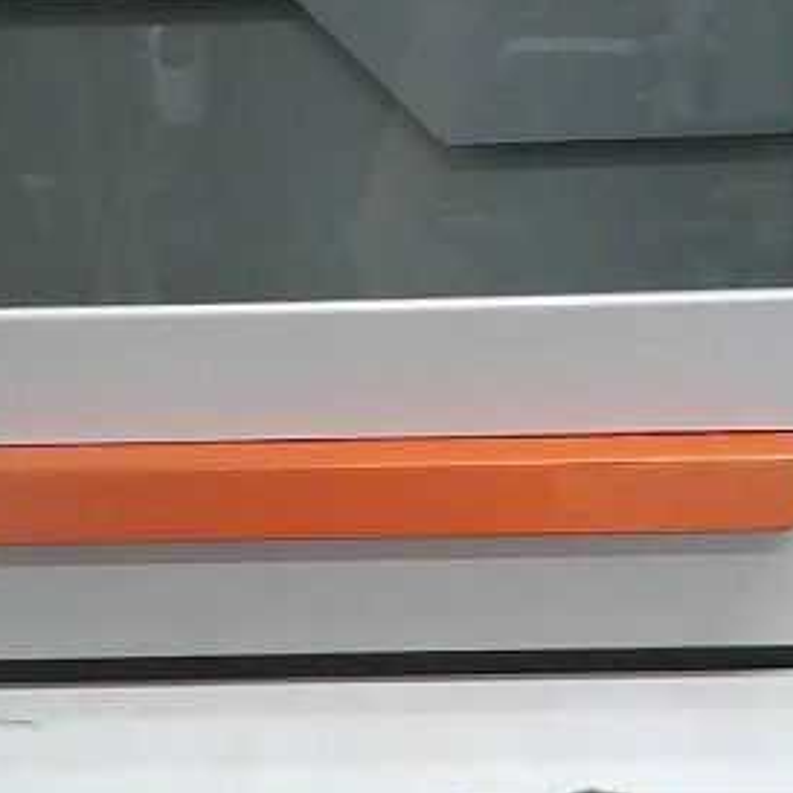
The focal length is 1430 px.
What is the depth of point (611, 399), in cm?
40.1
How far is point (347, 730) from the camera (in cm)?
39.7
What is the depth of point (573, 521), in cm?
39.3
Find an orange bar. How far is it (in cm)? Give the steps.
Location: (611, 483)
Edge pixels: (213, 444), (215, 540)
Size in pixels = √((215 − 213)² + (540 − 444)²) = 96 px
Real size ≈ 2.7 cm
Depth = focal length × real size ÷ size in pixels = 1430 × 2.7 ÷ 96 = 40.2 cm
